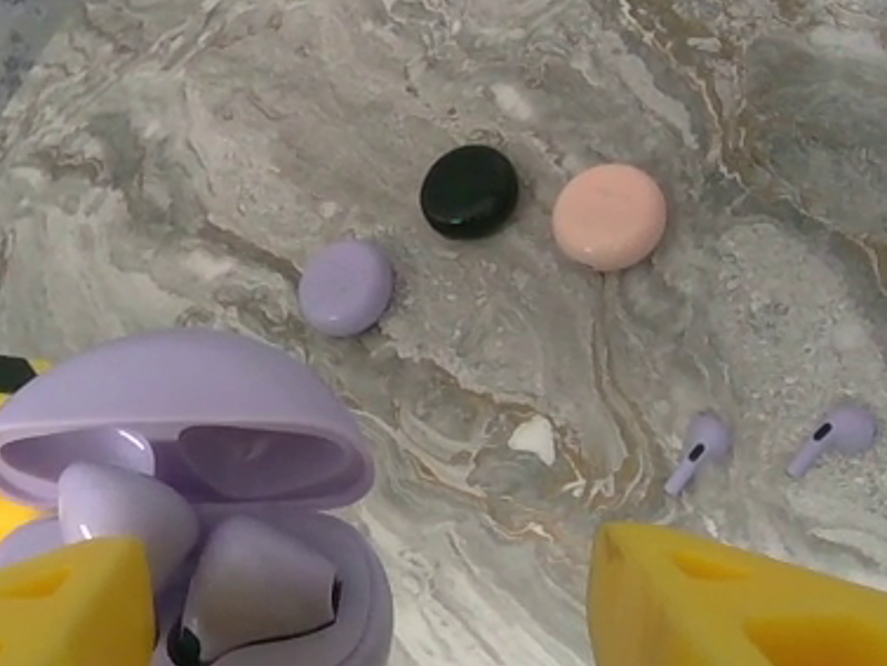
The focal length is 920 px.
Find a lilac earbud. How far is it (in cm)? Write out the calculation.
Position in the image: (850, 429)
Edge pixels: (800, 448), (874, 418)
Size in the image = sqrt((874 - 800)**2 + (448 - 418)**2) = 80 px
True size ~ 2.7 cm
Depth = focal length * true size / size in the image = 920 * 2.7 / 80 = 31.1 cm
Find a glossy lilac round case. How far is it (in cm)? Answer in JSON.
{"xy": [210, 413], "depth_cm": 9.4}
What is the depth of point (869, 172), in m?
0.367
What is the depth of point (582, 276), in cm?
40.9
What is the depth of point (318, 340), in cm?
46.6
